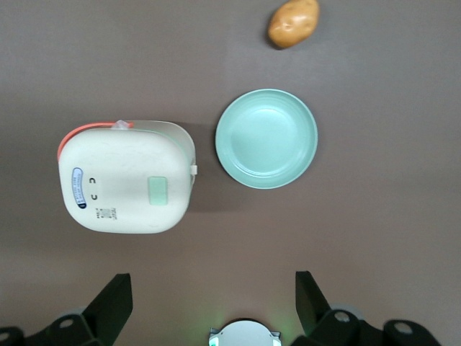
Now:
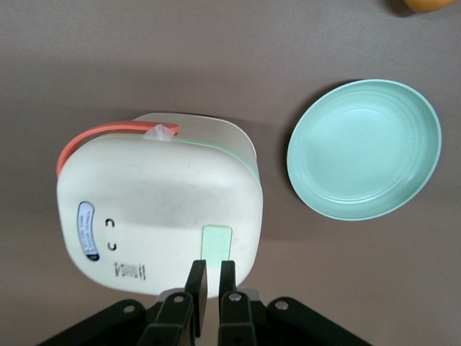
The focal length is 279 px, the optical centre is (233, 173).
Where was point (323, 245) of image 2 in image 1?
[255, 212]
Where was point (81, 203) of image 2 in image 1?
[74, 169]
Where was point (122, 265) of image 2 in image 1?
[101, 209]
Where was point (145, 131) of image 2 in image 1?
[112, 125]
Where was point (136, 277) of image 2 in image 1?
[110, 217]
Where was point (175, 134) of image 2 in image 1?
[131, 126]
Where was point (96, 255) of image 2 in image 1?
[84, 204]
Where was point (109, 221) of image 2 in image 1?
[92, 179]
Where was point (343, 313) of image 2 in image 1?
[279, 269]
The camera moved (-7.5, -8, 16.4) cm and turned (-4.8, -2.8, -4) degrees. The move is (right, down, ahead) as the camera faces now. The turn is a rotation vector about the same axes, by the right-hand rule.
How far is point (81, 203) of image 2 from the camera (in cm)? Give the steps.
In image 1: (74, 169)
Lens distortion: small
Without the rotation = (74, 169) rotated by (4.8, 2.8, 4) degrees = (92, 136)
Parallax in y = 136 - 203 = -67 px
Pixels from centre = 136 - 173 = -37 px
Depth = (focal length · move down - pixels from centre · move ahead) / parallax = (279 · (-8) - (-37) · 16.4) / (-67) = (-2232 - (-606.8)) / (-67) = -1625.2 / (-67) = 24.3 cm
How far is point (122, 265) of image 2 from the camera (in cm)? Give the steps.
In image 1: (101, 209)
Lens distortion: small
Without the rotation = (101, 209) rotated by (4.8, 2.8, 4) degrees = (117, 176)
Parallax in y = 176 - 265 = -89 px
Pixels from centre = 176 - 173 = 3 px
Depth = (focal length · move down - pixels from centre · move ahead) / parallax = (279 · (-8) - 3 · 16.4) / (-89) = (-2232 - 49.2) / (-89) = -2281.2 / (-89) = 25.6 cm
